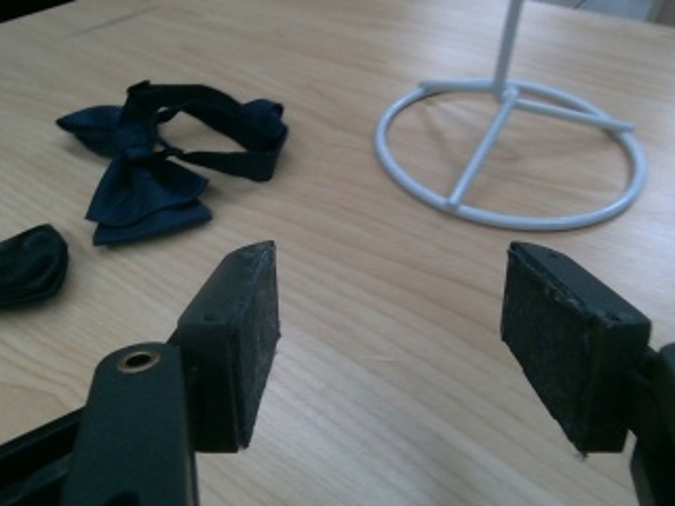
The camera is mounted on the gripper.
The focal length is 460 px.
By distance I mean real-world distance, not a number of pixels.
The direct distance between the point at (336, 249) and the point at (498, 275) works out to 7 centimetres.
In camera coordinates, the point at (610, 89) has a depth of 28 centimetres.
Looking at the point at (336, 249) and the point at (570, 445), the camera sits closer to the point at (570, 445).
The distance from the camera to the point at (237, 68) is 31 centimetres.
